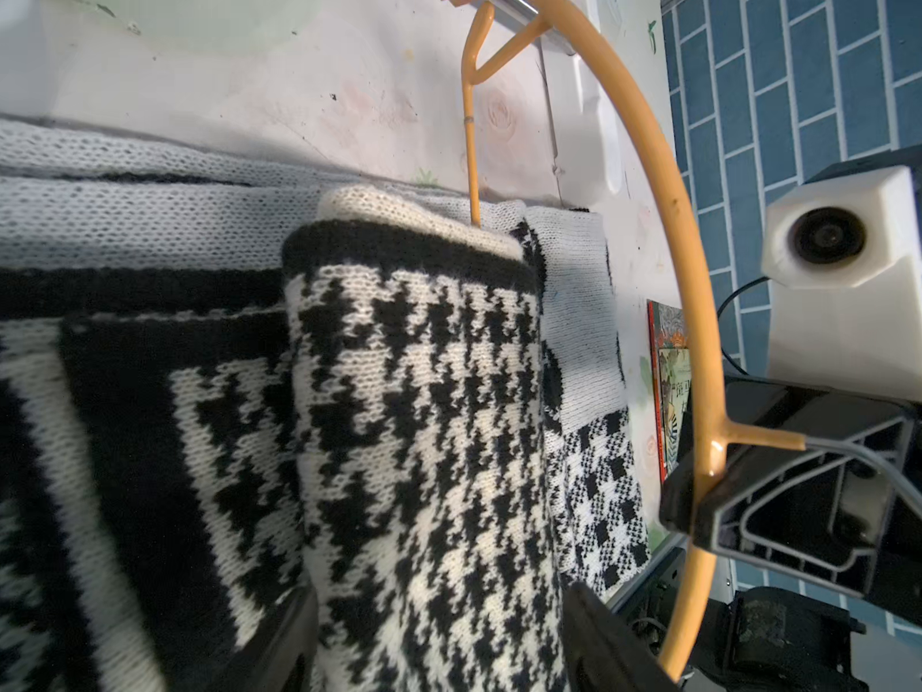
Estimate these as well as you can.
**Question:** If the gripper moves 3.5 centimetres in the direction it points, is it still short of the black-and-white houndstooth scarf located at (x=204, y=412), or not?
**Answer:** yes

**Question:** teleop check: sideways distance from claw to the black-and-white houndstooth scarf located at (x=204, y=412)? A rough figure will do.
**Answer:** About 3 inches to the left, I think.

